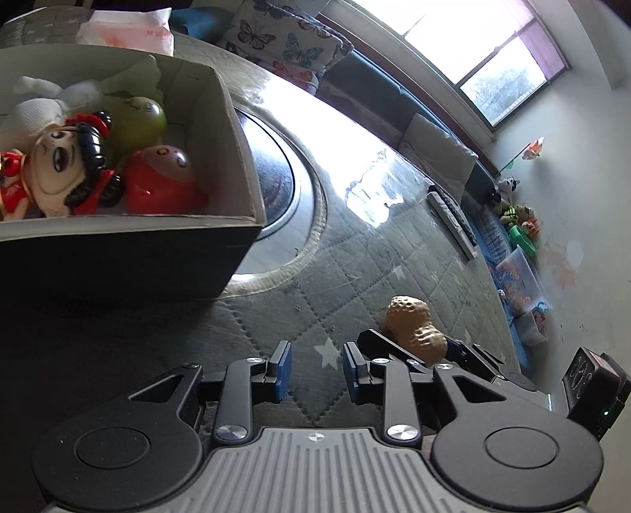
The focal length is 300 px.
The estimated depth of the spot at column 316, row 231 from the camera is 274 millimeters.
Between the spot at column 202, row 259 and the spot at column 474, row 214, the object deeper in the scene is the spot at column 474, row 214.
The 3D distance between the spot at column 126, row 146 and the spot at column 202, row 259 comes to 104 millimeters.
